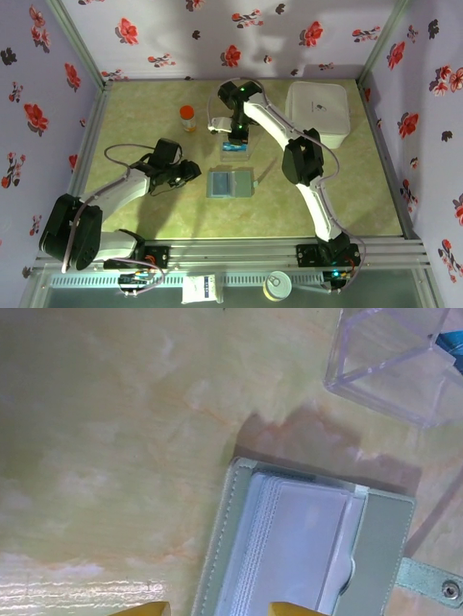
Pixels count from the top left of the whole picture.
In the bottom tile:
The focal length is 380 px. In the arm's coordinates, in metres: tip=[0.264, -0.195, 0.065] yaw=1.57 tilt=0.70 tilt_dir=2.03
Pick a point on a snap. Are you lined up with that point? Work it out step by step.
Snap: pixel (432, 583)
Going straight down, the gripper lands at: (130, 534)
Error right in the image: about 0.198 m
Error up in the image: about -0.070 m
Image right, in the arm's axes = (cos(yaw), sin(yaw)) = (cos(1.57), sin(1.57)) = (0.001, 1.000)
Image up, in the arm's axes = (-sin(yaw), cos(yaw)) = (-1.000, 0.001)
Move = error right * image right + error up * image up = 0.198 * (0.001, 1.000) + (-0.070) * (-1.000, 0.001) = (0.070, 0.198) m
New position = tip + move = (0.264, -0.195) + (0.070, 0.198) = (0.334, 0.003) m
Distance to move = sqrt(0.070^2 + 0.198^2) = 0.210 m
Lined up (within 0.02 m)? 0.210 >= 0.02, so no
